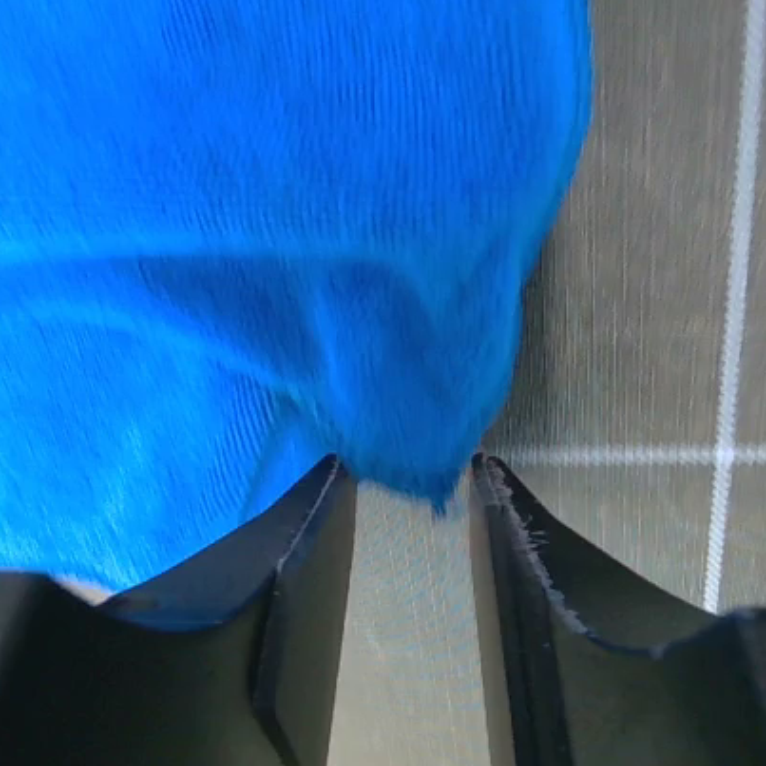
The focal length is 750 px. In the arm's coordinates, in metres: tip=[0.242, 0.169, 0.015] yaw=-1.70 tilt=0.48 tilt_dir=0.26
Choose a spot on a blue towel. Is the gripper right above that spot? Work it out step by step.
Blue towel: pixel (185, 211)
Where the gripper would land: (409, 480)
Offset right in the picture ~ -0.038 m
Offset up in the picture ~ 0.053 m
Picture right, in the arm's axes = (cos(yaw), sin(yaw)) = (cos(-1.70), sin(-1.70)) = (-0.129, -0.992)
Picture up, in the arm's axes = (-sin(yaw), cos(yaw)) = (0.992, -0.129)
Move = offset right * picture right + offset up * picture up = -0.038 * (-0.129, -0.992) + 0.053 * (0.992, -0.129) = (0.057, 0.031) m
Goal = tip + move = (0.242, 0.169) + (0.057, 0.031) = (0.299, 0.200) m
Length of the move = sqrt(0.057**2 + 0.031**2) = 0.065 m
Lined up (within 0.02 m)? 0.065 >= 0.02, so no
